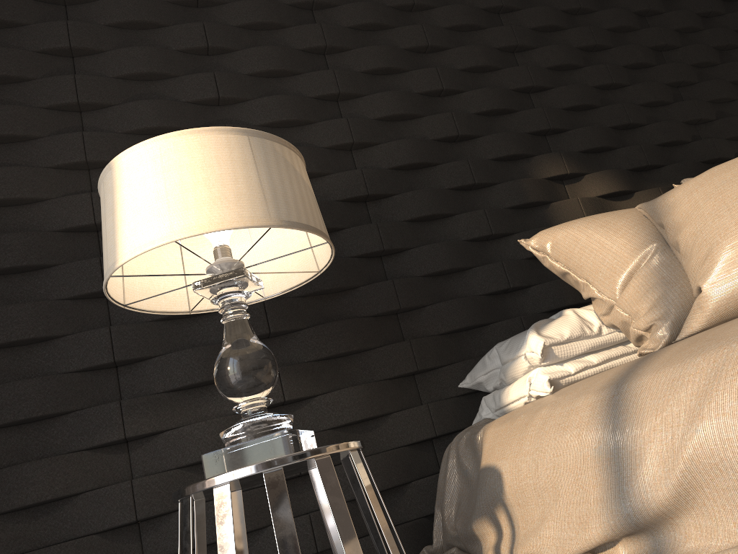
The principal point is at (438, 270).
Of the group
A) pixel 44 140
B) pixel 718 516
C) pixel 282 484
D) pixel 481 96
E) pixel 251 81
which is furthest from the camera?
pixel 481 96

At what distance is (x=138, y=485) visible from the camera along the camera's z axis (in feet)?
5.10

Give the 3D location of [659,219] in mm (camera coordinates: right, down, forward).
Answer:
(514, -118, 1473)

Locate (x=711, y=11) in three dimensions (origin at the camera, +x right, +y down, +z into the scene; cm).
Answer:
(135, -127, 313)

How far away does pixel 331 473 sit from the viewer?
1108 mm

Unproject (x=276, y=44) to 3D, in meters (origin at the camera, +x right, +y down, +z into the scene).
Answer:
(-0.57, -0.79, 2.22)

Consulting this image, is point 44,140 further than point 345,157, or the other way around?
point 345,157

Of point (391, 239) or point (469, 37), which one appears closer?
point (391, 239)

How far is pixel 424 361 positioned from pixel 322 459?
830mm

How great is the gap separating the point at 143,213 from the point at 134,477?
0.80 m

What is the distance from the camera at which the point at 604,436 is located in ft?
3.50

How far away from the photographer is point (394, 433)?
1.83m

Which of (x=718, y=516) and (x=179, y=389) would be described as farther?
(x=179, y=389)

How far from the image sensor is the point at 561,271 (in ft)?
5.61

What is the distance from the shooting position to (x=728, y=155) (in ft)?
9.06

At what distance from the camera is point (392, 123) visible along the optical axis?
2.26 m

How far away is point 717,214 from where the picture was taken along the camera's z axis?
4.20 ft

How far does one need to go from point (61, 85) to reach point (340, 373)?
46.5 inches

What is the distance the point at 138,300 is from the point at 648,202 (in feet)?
3.95

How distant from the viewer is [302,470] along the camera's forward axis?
1.34m

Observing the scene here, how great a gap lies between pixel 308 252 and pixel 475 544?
795 millimetres

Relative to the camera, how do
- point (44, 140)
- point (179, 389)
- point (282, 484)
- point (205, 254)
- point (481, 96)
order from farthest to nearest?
point (481, 96) → point (44, 140) → point (179, 389) → point (205, 254) → point (282, 484)

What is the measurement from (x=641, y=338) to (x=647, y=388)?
50 cm
